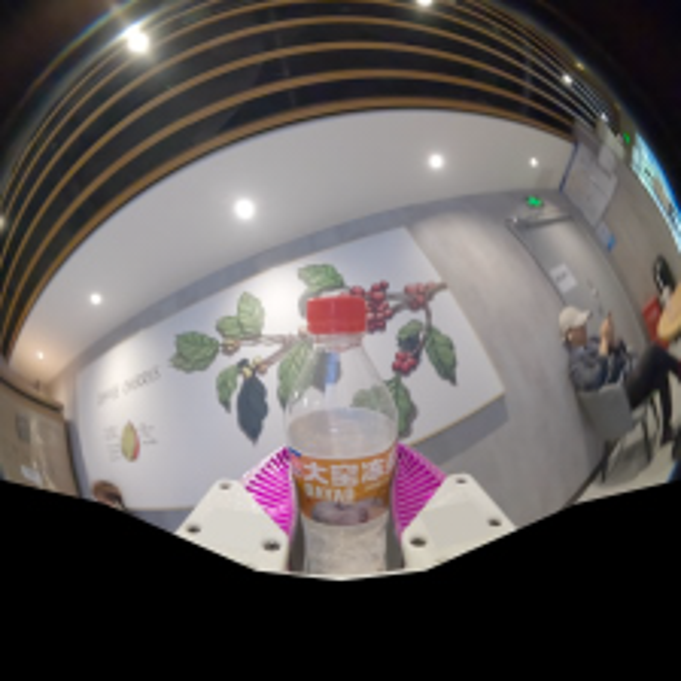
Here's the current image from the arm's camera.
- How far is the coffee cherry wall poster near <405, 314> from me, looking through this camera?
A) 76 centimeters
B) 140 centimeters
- B) 140 centimeters
